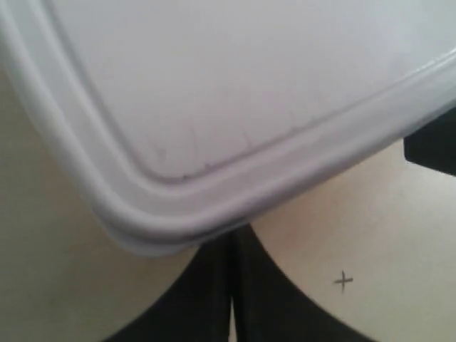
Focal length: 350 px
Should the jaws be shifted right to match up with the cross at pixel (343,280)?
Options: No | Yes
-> Yes
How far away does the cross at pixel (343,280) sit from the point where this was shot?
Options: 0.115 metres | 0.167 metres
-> 0.167 metres
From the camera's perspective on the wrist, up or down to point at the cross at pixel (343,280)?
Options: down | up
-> down
